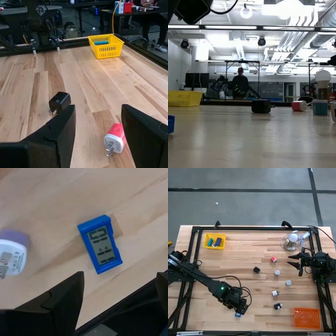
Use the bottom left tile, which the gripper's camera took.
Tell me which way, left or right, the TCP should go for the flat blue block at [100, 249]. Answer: That's left.
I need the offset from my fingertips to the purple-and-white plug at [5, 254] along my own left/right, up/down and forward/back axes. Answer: Shift 9.0 centimetres left, 1.4 centimetres up and 1.5 centimetres forward.
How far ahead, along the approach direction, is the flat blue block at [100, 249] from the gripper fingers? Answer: I'd say 6.5 centimetres.
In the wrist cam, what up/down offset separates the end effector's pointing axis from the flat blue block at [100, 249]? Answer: Jog 0.1 centimetres up.
